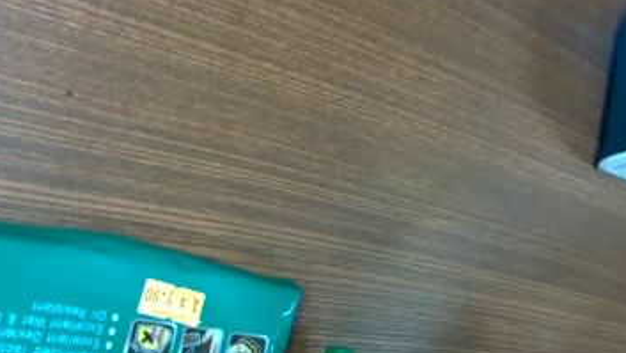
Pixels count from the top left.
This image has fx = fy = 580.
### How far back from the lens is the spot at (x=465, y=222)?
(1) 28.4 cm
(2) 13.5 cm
(1)

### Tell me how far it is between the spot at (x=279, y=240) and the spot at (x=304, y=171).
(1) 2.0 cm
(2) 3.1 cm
(2)

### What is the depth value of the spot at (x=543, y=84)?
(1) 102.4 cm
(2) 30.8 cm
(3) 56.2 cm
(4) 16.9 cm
(2)

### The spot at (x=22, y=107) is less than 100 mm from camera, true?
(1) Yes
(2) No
(2)

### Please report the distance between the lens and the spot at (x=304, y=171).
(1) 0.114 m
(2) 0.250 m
(2)

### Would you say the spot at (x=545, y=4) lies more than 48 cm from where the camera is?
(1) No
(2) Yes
(1)

